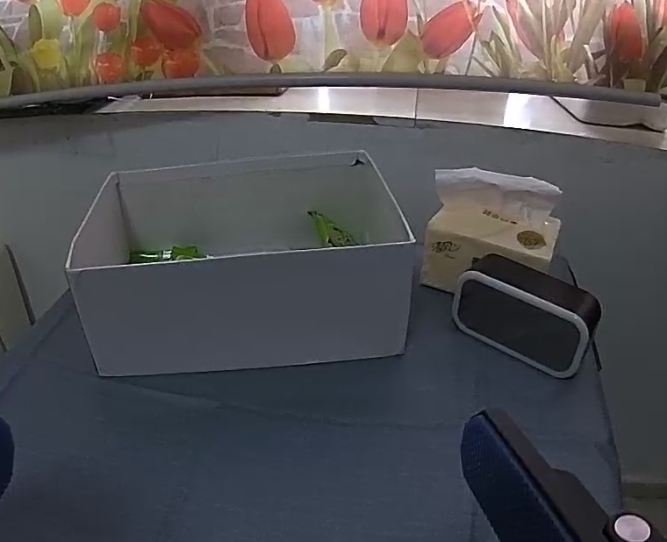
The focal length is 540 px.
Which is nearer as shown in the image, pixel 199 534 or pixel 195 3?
pixel 199 534

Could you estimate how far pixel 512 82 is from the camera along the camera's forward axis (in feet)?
2.093

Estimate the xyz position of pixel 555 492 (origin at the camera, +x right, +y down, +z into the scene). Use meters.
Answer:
(0.040, 0.038, 0.084)

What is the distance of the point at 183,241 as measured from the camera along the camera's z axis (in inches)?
24.36

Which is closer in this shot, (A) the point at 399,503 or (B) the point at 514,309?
(A) the point at 399,503

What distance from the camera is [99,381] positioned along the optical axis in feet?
1.489

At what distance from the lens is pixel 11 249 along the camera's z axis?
0.930 metres

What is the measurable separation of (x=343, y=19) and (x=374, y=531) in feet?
1.817

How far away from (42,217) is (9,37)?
1.146 ft

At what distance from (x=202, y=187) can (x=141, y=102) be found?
0.281 metres

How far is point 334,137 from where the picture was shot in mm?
705

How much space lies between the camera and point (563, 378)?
463mm

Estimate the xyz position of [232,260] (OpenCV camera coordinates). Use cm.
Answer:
(-7.8, -0.8, 41.4)

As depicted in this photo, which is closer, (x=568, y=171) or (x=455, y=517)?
(x=455, y=517)

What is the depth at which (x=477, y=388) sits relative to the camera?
458mm

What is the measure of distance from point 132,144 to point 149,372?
1.434 feet

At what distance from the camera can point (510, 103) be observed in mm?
740

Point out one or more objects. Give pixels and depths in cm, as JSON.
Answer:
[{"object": "small dark speaker", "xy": [524, 321], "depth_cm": 46.8}, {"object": "tissue pack", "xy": [493, 242], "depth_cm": 51.8}]
